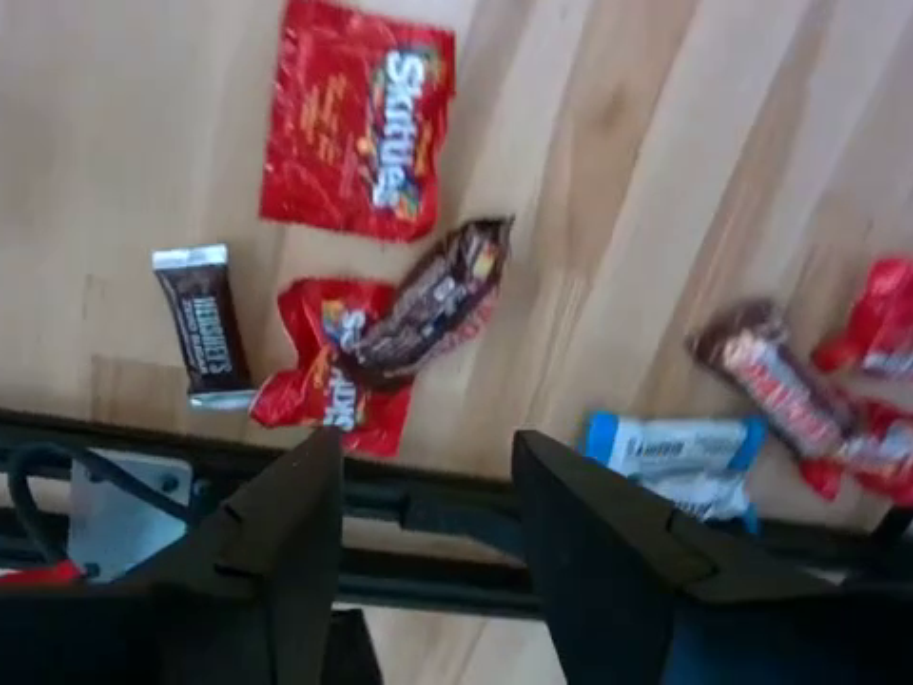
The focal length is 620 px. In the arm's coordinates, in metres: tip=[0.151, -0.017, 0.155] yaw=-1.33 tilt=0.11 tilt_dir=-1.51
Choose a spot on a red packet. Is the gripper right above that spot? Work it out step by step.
Red packet: pixel (912, 324)
Going straight down, the gripper lands at: (359, 254)
Error right in the picture ≈ 0.253 m
Error up in the picture ≈ -0.035 m
Picture right, in the arm's axes = (cos(yaw), sin(yaw)) = (cos(-1.33), sin(-1.33)) = (0.238, -0.971)
Picture up, in the arm's axes = (-sin(yaw), cos(yaw)) = (0.971, 0.238)
Move = error right × picture right + error up × picture up = 0.253 × (0.238, -0.971) + (-0.035) × (0.971, 0.238) = (0.026, -0.254) m
Goal = tip + move = (0.151, -0.017) + (0.026, -0.254) = (0.177, -0.271) m
Distance to move = √(0.026² + (-0.254)²) = 0.255 m
Lined up (within 0.02 m)? 0.255 ≥ 0.02, so no
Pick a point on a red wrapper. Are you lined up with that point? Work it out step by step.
Red wrapper: pixel (362, 96)
Going straight down, the gripper lands at: (359, 254)
Error right in the picture ≈ 0.001 m
Error up in the picture ≈ 0.063 m
Picture right, in the arm's axes = (cos(yaw), sin(yaw)) = (cos(-1.33), sin(-1.33)) = (0.238, -0.971)
Picture up, in the arm's axes = (-sin(yaw), cos(yaw)) = (0.971, 0.238)
Move = error right × picture right + error up × picture up = 0.001 × (0.238, -0.971) + 0.063 × (0.971, 0.238) = (0.061, 0.014) m
Goal = tip + move = (0.151, -0.017) + (0.061, 0.014) = (0.212, -0.003) m
Distance to move = √(0.061² + 0.014²) = 0.063 m
Lined up (within 0.02 m)? 0.063 ≥ 0.02, so no
